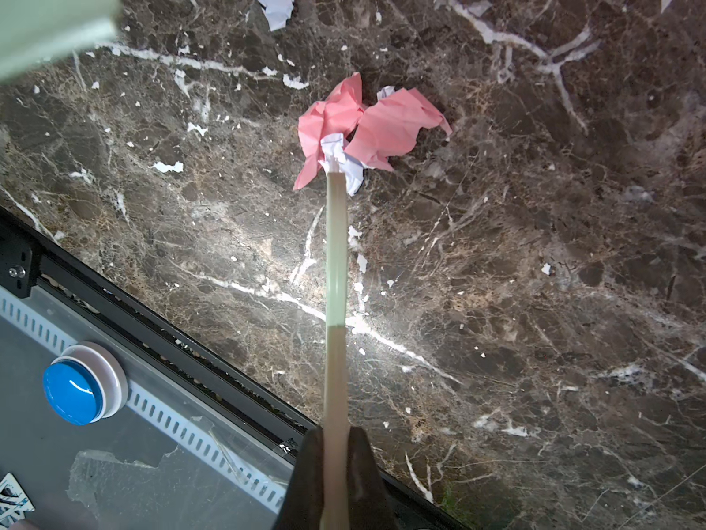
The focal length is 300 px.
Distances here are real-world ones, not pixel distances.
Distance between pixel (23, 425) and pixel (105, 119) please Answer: It comes to 16.2 inches.
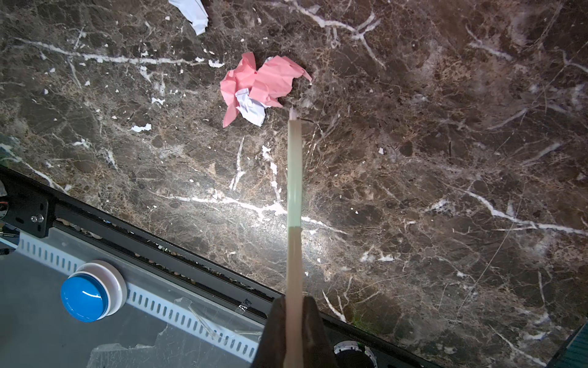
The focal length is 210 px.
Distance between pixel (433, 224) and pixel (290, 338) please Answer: It comes to 10.3 inches.
